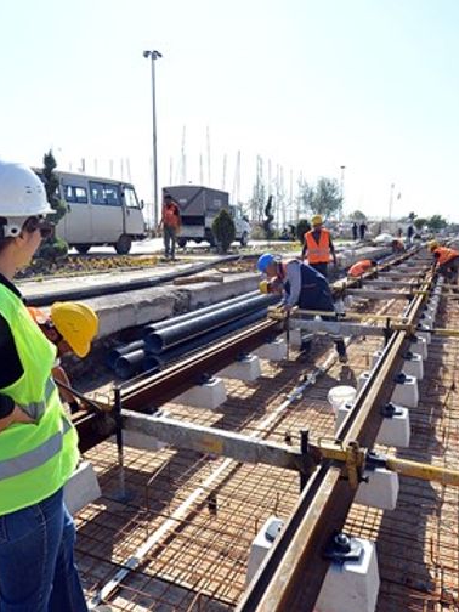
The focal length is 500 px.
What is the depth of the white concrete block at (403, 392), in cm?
421.9
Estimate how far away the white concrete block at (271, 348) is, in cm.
534.8
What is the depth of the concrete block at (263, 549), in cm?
200.4
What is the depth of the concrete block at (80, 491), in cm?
272.3
